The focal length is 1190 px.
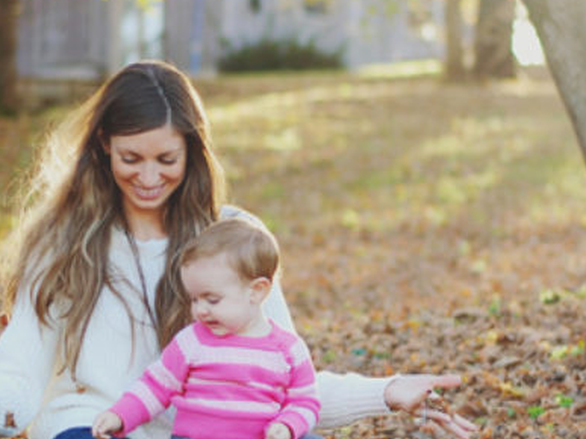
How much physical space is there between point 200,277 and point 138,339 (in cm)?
52

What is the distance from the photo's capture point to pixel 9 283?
400cm

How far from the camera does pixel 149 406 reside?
11.9 ft

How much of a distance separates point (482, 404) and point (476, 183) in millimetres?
9389

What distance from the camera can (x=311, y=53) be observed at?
27.7 metres

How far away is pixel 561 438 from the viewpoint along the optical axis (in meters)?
4.59

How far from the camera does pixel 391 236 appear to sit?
458 inches

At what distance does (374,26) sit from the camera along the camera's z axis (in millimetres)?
30213

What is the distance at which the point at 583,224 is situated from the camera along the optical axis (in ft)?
38.7

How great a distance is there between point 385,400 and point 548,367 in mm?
1833

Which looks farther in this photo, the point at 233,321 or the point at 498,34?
the point at 498,34

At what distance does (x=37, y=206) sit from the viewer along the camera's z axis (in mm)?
4203

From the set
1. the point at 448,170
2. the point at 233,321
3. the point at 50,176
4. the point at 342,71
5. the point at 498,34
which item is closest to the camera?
the point at 233,321

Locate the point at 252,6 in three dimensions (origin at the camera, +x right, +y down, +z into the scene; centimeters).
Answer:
(-94, -488, 2730)

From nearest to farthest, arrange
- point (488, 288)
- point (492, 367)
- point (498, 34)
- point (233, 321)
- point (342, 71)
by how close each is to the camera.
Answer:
point (233, 321) < point (492, 367) < point (488, 288) < point (498, 34) < point (342, 71)

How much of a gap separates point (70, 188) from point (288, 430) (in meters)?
1.22

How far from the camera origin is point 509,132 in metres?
17.4

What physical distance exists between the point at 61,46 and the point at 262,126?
8956mm

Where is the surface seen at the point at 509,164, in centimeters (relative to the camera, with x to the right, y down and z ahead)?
(280, -71, 1532)

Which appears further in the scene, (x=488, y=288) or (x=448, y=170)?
(x=448, y=170)

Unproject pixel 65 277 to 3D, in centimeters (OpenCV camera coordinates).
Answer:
(-75, 19, 394)

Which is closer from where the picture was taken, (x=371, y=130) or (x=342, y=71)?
(x=371, y=130)

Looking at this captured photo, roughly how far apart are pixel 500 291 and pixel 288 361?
15.9 ft
